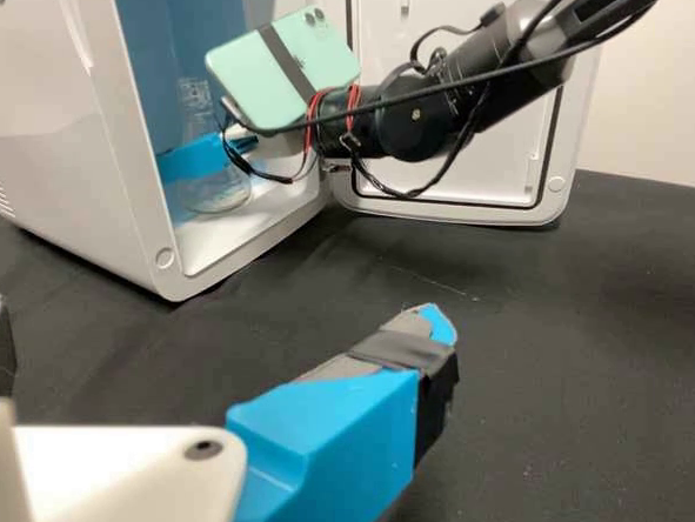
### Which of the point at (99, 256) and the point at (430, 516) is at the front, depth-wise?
The point at (430, 516) is closer.

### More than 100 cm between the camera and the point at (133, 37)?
no

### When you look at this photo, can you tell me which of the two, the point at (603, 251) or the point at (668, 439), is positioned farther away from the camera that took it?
The point at (603, 251), it's more distant.

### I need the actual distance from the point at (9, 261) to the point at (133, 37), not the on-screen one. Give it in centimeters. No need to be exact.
It's about 30 cm.

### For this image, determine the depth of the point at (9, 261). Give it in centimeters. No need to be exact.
It's 60 cm away.

